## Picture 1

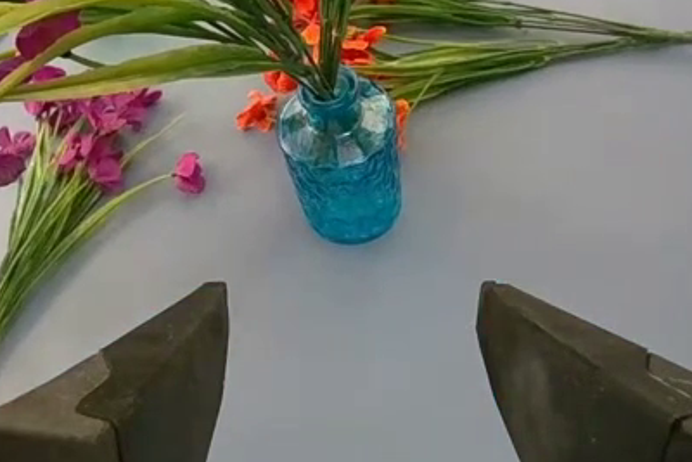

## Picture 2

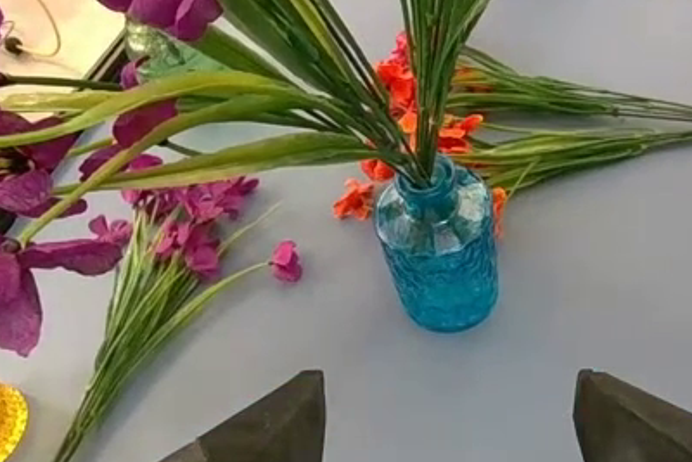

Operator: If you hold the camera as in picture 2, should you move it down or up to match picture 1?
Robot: down
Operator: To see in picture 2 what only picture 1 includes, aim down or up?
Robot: down
